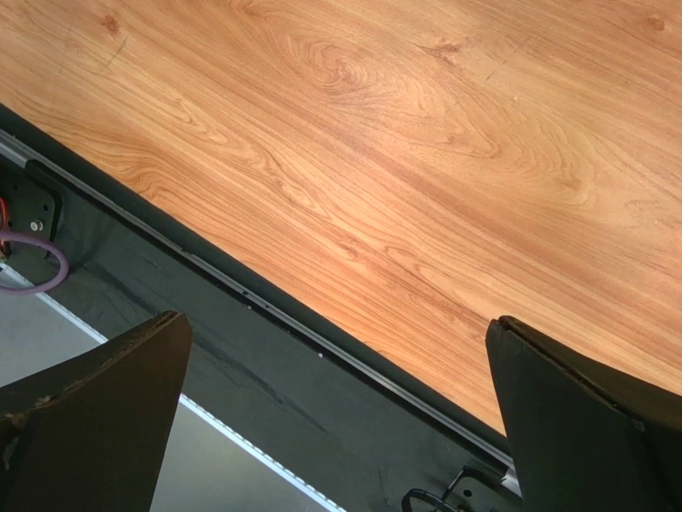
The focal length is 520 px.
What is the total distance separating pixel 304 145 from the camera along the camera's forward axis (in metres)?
0.369

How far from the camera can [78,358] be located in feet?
0.343

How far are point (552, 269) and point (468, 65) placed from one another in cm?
13.5

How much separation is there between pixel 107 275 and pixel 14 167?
13.6 cm

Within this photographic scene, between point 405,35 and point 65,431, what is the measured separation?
302 mm

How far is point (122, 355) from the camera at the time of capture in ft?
0.349

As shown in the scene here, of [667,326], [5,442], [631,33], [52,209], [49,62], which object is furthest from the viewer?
[52,209]

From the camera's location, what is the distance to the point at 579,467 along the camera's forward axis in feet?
0.298

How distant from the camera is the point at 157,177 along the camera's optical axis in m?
0.427

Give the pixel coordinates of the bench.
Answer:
(435, 117)

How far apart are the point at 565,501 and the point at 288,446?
14.79 inches

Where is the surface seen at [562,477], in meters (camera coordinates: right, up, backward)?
(0.042, -0.042, -0.098)

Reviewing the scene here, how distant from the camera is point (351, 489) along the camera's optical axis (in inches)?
16.86

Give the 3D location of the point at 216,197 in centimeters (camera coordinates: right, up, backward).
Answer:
(-9.8, 4.6, -41.0)

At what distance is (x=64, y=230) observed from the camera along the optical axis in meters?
0.485

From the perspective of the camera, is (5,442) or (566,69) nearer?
(5,442)

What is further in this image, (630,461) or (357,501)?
(357,501)

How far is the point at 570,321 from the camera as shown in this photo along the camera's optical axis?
1.078 ft
